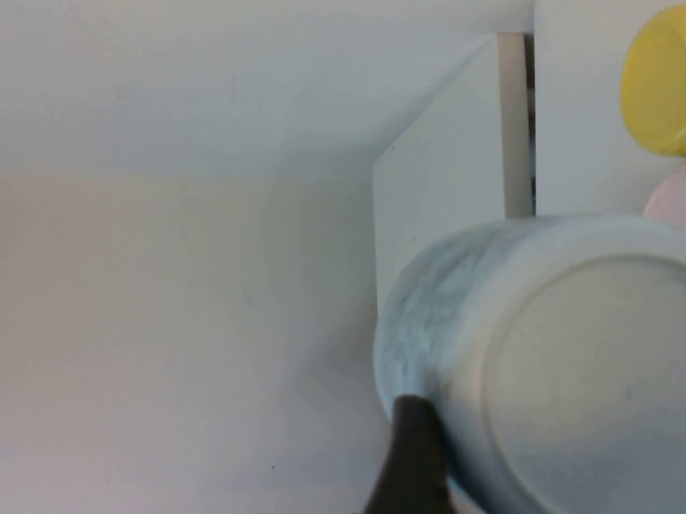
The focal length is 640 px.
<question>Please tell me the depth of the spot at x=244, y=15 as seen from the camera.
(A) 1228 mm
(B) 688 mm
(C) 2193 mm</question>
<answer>(B) 688 mm</answer>
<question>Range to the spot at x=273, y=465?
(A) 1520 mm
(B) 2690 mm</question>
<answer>(A) 1520 mm</answer>
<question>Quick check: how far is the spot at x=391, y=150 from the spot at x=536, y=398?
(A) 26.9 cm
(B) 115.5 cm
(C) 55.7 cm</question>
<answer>(B) 115.5 cm</answer>
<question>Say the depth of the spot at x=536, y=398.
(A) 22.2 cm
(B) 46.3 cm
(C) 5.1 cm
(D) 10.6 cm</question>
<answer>(D) 10.6 cm</answer>
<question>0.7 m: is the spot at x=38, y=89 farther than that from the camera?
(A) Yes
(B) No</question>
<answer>(A) Yes</answer>
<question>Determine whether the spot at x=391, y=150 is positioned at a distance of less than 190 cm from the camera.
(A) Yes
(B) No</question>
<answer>(A) Yes</answer>
